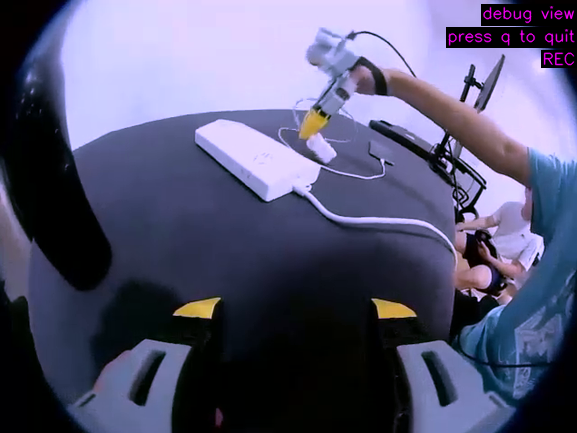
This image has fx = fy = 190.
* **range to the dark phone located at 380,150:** 538 mm
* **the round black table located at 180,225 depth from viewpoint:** 164 mm
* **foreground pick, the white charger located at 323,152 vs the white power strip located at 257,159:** the white power strip
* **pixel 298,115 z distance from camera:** 619 mm
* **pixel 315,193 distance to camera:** 254 mm
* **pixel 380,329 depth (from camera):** 72 mm
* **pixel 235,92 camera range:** 490 mm
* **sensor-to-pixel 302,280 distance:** 153 mm
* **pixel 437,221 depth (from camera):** 298 mm
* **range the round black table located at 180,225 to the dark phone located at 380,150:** 589 mm
